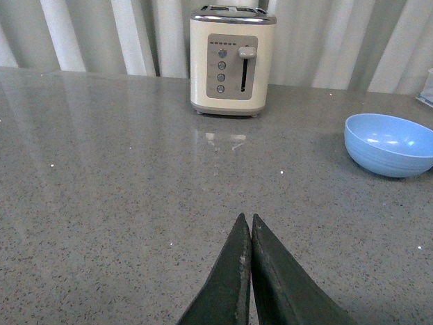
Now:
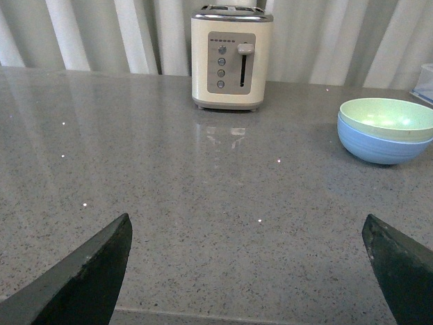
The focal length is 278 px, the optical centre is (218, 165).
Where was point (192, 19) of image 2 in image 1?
[192, 21]
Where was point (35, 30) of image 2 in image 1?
[28, 30]
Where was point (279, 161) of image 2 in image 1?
[281, 172]
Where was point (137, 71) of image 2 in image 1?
[134, 73]
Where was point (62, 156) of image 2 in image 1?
[52, 165]
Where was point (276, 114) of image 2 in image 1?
[278, 120]
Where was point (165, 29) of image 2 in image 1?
[163, 30]
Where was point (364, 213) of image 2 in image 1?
[374, 233]
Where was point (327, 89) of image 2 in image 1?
[331, 93]
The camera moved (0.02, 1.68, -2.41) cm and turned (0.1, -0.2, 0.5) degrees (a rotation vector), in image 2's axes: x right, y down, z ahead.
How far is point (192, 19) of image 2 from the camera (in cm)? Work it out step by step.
Match in image 1: (192, 21)
Lens distortion: small
With the camera's turn undone = (192, 21) rotated by (-0.1, 0.2, -0.5) degrees = (192, 22)
Parallax in y = 22 − 19 = 3 px, too small to triangulate
Depth ≈ 49.0 cm
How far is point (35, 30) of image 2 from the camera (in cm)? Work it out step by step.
Match in image 1: (28, 30)
Lens distortion: small
With the camera's turn undone = (28, 30) rotated by (-0.1, 0.2, -0.5) degrees = (28, 33)
Parallax in x = 28 − 35 = -7 px, too small to triangulate
Depth ≈ 76.9 cm
